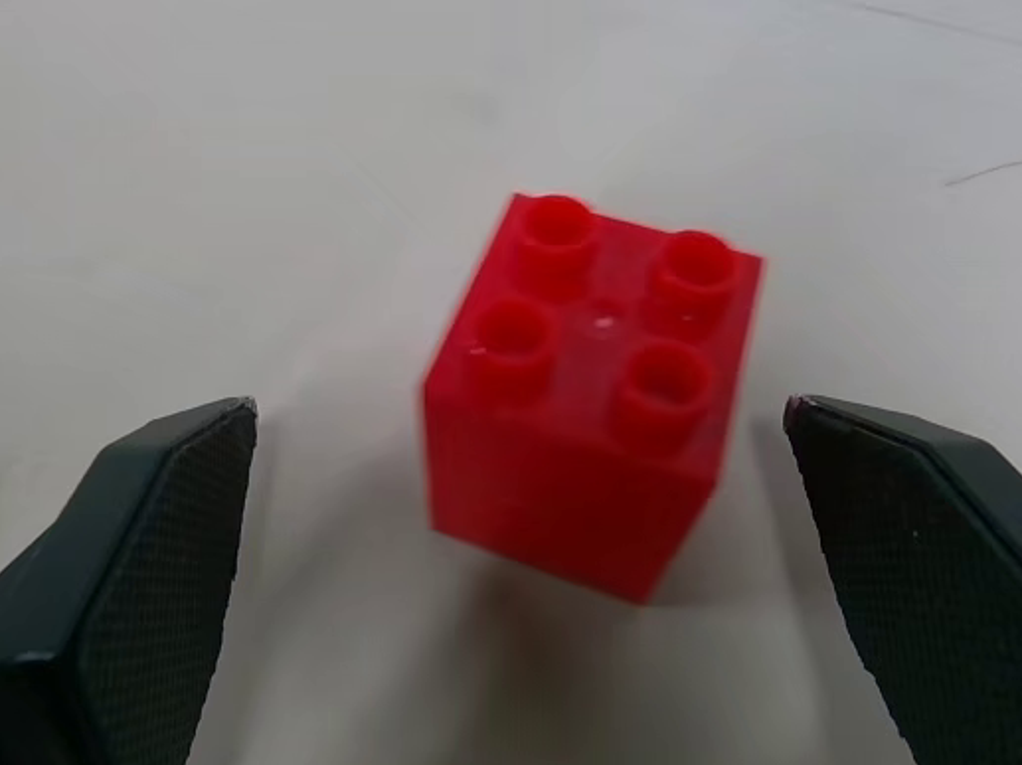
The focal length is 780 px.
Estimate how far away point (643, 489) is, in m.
0.08
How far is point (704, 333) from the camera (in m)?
0.09
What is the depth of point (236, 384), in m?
0.12
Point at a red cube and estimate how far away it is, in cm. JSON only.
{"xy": [580, 388], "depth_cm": 8.1}
